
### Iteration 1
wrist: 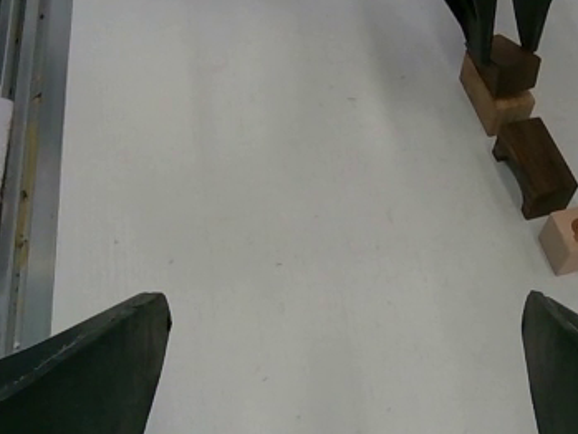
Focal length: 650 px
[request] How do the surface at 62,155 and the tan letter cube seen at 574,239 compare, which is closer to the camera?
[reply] The tan letter cube seen at 574,239
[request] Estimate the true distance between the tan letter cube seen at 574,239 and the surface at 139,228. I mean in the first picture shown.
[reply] 26.9 cm

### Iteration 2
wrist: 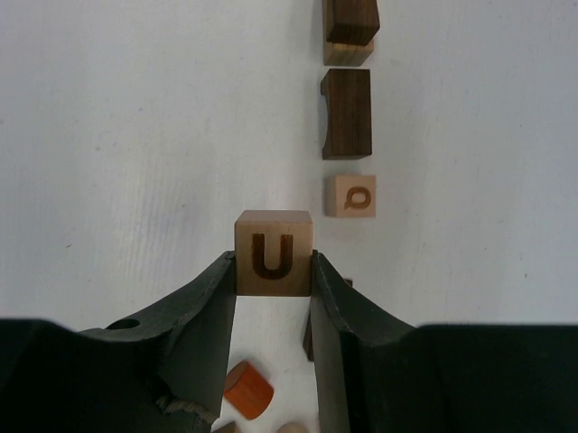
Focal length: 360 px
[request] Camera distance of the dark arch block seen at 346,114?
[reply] 24.4 cm
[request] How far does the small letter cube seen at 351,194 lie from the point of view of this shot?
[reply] 24.8 cm
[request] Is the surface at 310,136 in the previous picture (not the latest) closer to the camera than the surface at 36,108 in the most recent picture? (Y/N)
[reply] N
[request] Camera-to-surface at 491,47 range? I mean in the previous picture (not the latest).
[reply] 40.8 cm
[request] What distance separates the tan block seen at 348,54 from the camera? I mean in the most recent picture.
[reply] 24.8 cm
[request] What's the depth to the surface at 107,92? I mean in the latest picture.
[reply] 25.1 cm
